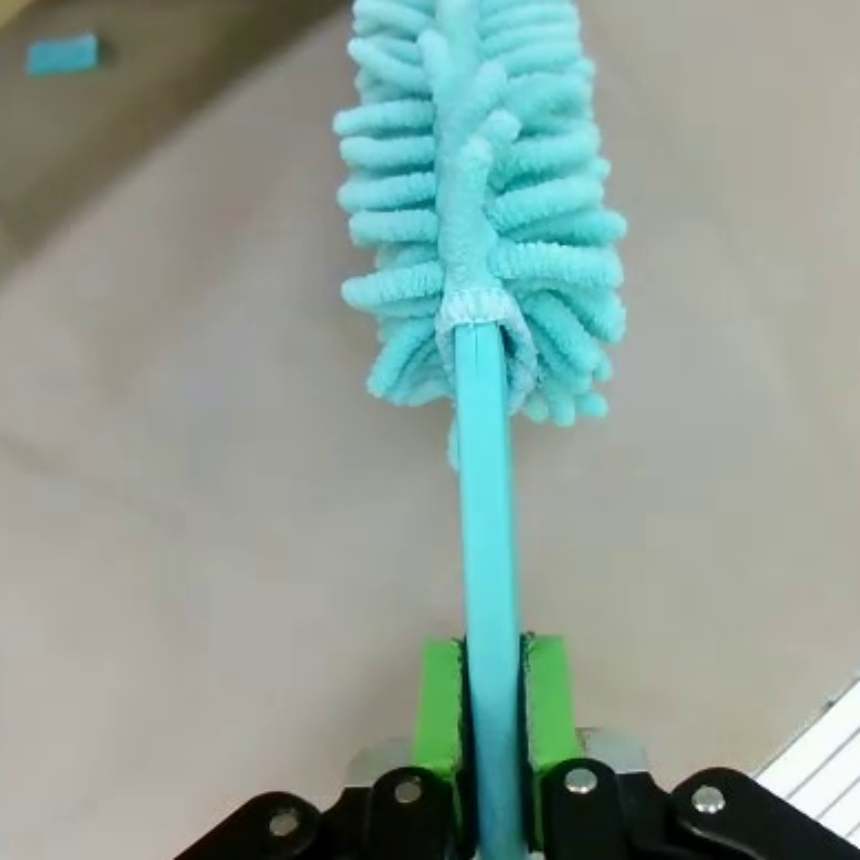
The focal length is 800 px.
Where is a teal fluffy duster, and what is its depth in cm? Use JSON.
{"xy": [469, 142], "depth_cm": 15.1}
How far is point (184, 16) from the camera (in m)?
0.36
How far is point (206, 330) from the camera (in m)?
0.35
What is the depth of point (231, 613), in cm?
33.7
